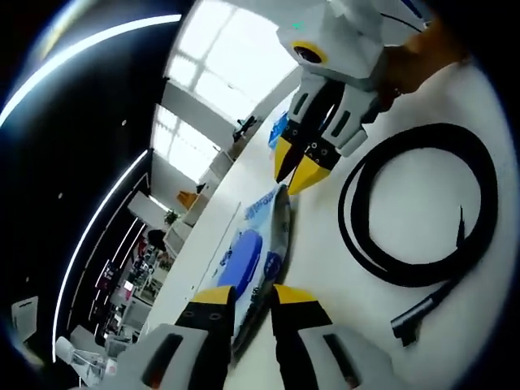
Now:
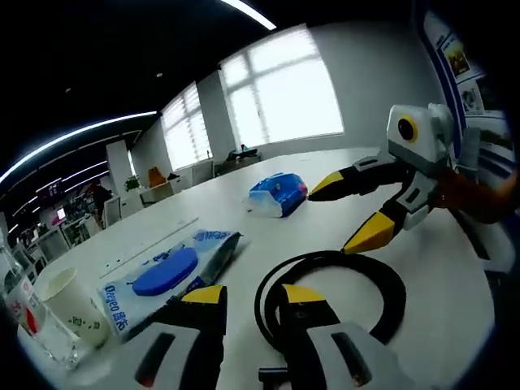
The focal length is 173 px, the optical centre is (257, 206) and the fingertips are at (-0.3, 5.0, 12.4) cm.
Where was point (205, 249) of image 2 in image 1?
[261, 220]
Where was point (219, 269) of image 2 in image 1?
[287, 230]
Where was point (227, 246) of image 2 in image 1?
[281, 204]
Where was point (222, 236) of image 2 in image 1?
[270, 198]
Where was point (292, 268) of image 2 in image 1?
[360, 180]
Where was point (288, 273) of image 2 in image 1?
[359, 187]
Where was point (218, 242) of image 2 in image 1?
[269, 206]
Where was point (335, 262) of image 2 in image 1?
[397, 148]
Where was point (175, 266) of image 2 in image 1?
[243, 256]
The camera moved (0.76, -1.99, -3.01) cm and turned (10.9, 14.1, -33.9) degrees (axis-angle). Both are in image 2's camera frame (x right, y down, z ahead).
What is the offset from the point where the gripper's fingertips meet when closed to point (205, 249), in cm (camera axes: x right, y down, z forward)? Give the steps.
In image 1: (261, 220)
Lens distortion: small
With the camera's turn undone = (261, 220) rotated by (-10.9, -14.1, 33.9) degrees = (200, 240)
Shift in y = 240 - 249 = -9 px, too small to triangulate
Depth by eye ~ 23.7 cm
Right of the camera ~ -7.5 cm
Down from the camera ~ 6.2 cm
From the fingertips = (right, down, depth) - fingertips = (-7.5, 6.2, 23.7) - (-0.3, 5.0, 12.4) = (-7.2, 1.2, 11.3) cm
Would closing now pinch that exact spot? no
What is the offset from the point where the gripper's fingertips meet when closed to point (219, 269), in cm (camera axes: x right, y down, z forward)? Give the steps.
In image 1: (287, 230)
Lens distortion: small
With the camera's turn undone = (287, 230) rotated by (-10.9, -14.1, 33.9) degrees = (218, 264)
Shift in y = 264 - 269 = -5 px, too small to triangulate
Depth by eye ~ 20.5 cm
Right of the camera ~ -4.8 cm
Down from the camera ~ 8.0 cm
From the fingertips = (right, down, depth) - fingertips = (-4.8, 8.0, 20.5) - (-0.3, 5.0, 12.4) = (-4.5, 3.0, 8.1) cm
Would closing now pinch that exact spot? no
